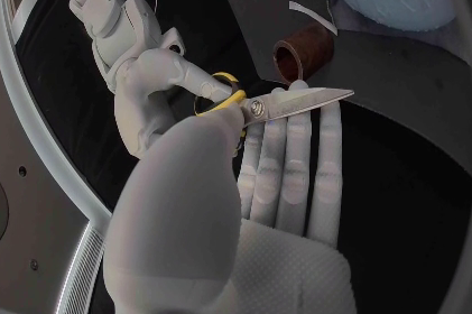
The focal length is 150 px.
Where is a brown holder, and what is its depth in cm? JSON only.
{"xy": [308, 49], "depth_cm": 23.1}
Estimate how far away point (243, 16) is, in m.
0.515
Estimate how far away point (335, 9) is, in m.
0.179
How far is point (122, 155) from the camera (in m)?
1.121
